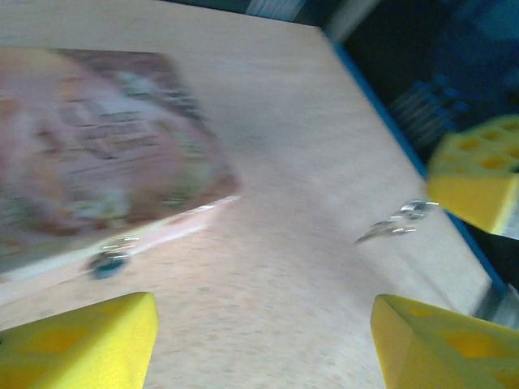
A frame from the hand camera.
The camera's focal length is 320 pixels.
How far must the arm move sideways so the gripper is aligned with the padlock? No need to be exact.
left: 0.12 meters

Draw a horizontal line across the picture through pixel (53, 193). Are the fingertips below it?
yes

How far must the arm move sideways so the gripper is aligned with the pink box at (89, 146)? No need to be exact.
left: 0.14 meters

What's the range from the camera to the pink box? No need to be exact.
about 0.24 meters

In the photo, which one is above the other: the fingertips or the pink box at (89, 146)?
the pink box at (89, 146)

